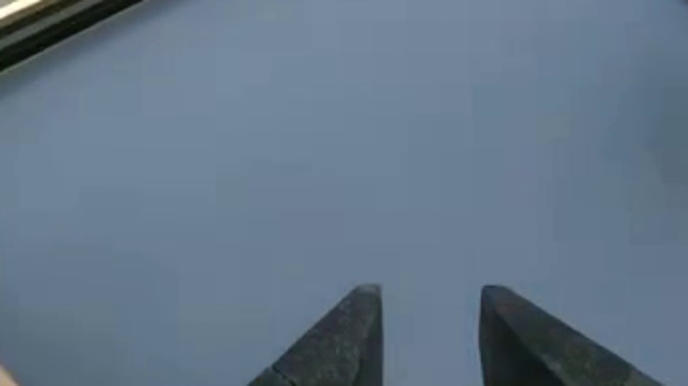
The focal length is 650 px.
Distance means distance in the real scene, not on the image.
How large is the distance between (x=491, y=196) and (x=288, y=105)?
0.15 m

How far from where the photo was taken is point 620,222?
47.4 centimetres

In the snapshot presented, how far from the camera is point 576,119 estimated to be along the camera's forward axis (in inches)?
20.10

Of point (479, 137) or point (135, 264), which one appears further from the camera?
point (479, 137)

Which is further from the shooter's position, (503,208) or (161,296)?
(503,208)

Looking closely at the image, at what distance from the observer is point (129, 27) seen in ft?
1.45

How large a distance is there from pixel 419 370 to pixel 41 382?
0.669 feet

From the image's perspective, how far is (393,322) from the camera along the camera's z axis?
39.4 centimetres

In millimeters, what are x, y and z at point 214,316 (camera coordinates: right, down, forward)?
(-72, 69, 367)

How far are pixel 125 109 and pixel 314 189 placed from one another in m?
0.13

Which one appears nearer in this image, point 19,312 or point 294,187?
point 19,312

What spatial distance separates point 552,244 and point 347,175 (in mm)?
152

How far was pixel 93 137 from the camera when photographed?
0.40 m

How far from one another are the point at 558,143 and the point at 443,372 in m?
0.21

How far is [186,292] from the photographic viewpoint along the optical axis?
14.57 inches

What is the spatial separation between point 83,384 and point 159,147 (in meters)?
0.15

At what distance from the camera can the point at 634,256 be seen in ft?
1.52

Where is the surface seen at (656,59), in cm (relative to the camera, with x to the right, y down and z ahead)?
(28.1, -12.0, 57.0)

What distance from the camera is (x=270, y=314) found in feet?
1.23

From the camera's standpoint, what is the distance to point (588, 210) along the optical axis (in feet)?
1.55

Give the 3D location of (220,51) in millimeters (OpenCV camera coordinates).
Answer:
(-84, -97, 452)
